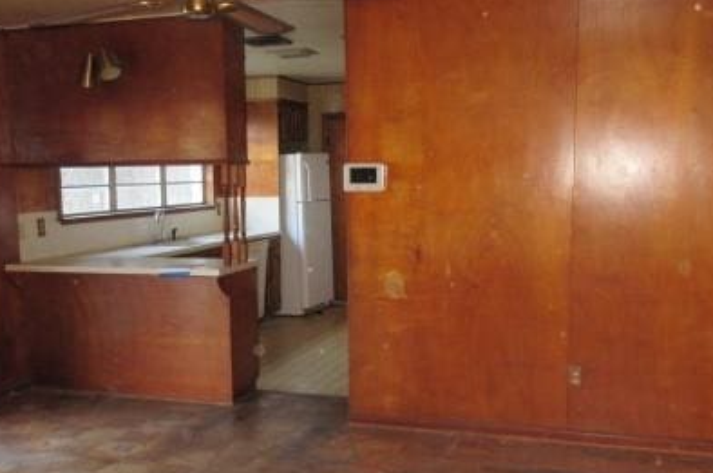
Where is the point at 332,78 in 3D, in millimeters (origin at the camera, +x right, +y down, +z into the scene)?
(-250, -1566, 8342)

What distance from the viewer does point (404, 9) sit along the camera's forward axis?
4196 mm

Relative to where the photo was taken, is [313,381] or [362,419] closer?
[362,419]

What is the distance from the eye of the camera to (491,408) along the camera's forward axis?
4.25m

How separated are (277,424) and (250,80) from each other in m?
4.25

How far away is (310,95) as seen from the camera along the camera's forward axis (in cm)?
872

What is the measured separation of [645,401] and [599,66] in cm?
163

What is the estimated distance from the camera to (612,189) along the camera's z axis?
158 inches

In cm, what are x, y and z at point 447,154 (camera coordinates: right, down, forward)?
(46, -41, 421)

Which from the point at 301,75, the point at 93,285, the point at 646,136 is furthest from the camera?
the point at 301,75

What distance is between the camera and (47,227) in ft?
18.1

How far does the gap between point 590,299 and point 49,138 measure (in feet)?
10.8

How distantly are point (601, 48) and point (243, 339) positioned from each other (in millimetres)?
2582

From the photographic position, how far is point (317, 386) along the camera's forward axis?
207 inches

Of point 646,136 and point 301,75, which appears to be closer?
point 646,136

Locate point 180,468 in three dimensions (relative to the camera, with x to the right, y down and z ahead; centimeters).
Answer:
(-83, 109, 378)

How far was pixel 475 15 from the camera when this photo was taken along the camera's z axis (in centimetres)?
412

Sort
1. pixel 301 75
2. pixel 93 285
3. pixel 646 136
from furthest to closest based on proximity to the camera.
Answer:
pixel 301 75
pixel 93 285
pixel 646 136

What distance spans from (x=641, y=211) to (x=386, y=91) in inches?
54.3

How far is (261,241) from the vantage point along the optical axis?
7.47 m

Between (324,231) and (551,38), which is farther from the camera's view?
(324,231)

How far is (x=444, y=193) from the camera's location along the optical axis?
167 inches

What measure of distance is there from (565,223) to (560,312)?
440 millimetres
